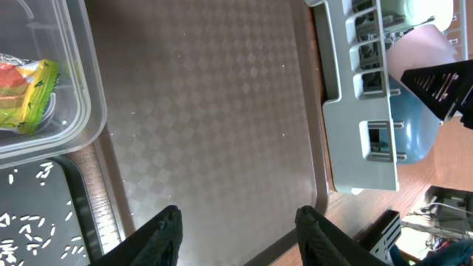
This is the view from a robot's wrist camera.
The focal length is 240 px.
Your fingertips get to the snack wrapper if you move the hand 15cm to the left, 4cm up and 9cm forward.
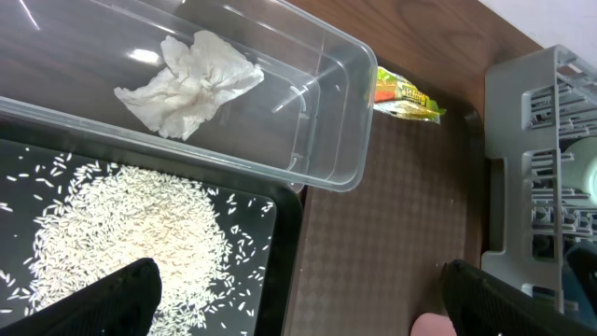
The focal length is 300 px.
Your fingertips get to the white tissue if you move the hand 8cm to the left, 3cm up and 21cm forward.
